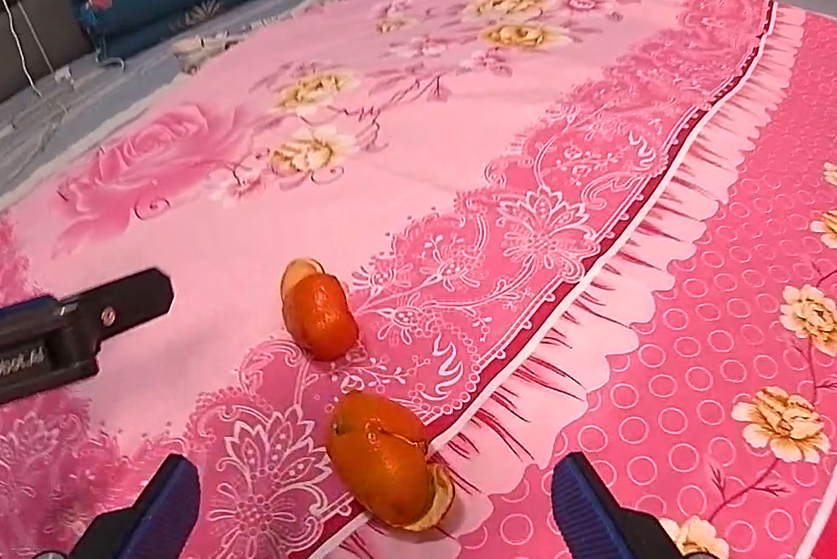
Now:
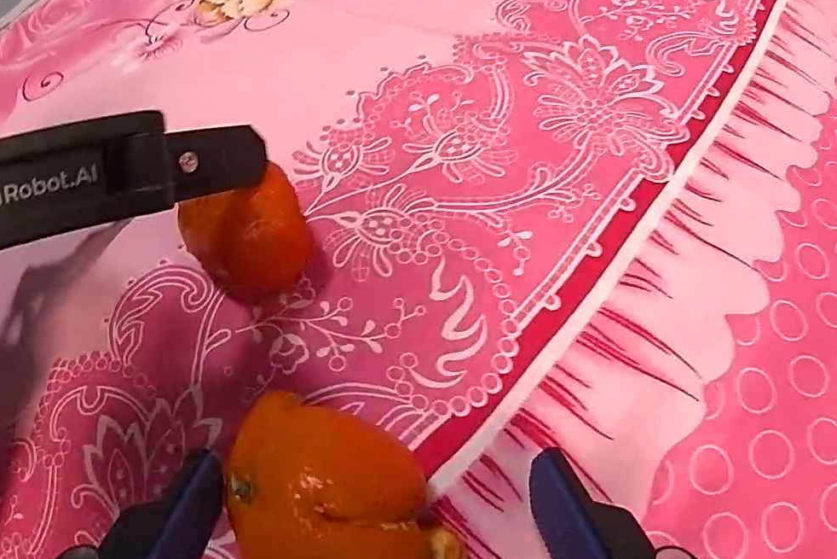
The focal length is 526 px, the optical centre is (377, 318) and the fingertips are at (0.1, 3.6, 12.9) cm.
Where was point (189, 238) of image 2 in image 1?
[288, 324]
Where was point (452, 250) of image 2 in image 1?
[445, 329]
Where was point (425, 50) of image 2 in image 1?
[436, 203]
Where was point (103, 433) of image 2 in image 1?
[238, 430]
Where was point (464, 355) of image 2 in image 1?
[450, 383]
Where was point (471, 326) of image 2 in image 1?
[454, 368]
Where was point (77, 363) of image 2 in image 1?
[217, 394]
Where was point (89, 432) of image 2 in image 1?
[229, 430]
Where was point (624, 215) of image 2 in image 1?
[547, 304]
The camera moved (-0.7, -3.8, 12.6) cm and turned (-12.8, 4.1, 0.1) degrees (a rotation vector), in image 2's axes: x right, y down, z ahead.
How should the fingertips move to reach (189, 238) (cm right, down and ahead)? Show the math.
Same point in image 1: (288, 324)
Lens distortion: too large to triangulate
Depth: about 16.4 cm
Right of the camera: about -6.2 cm
Down from the camera: about -2.6 cm
Offset = (right, down, depth) - fingertips = (-6.2, -2.6, 16.4) - (0.1, 3.6, 12.9) = (-6.3, -6.2, 3.5) cm
Is that point where the fingertips would close? no
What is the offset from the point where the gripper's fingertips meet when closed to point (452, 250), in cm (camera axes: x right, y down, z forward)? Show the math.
Same point in image 1: (445, 329)
Lens distortion: small
With the camera's turn undone = (445, 329) rotated by (12.8, -4.1, -0.1) degrees = (408, 210)
Parallax in x = 408 - 452 = -44 px
Pixels from centre = 408 - 377 = 31 px
Depth = (focal length * move right - pixels from centre * move ahead) / parallax = (526 * (-0.7) - 31 * 12.6) / (-44) = (-368.2 - 390.6) / (-44) = -758.8 / (-44) = 17.2 cm
Right of the camera = (x - centre x) * depth / focal length = (452 - 377) * 17.2 / 526 = 2.5 cm
Down from the camera = (y - centre y) * depth / focal length = (250 - 318) * 17.2 / 526 = -2.2 cm
Offset = (right, down, depth) - fingertips = (2.5, -2.2, 17.2) - (0.1, 3.6, 12.9) = (2.4, -5.8, 4.3) cm
Is that point where the fingertips would close? no
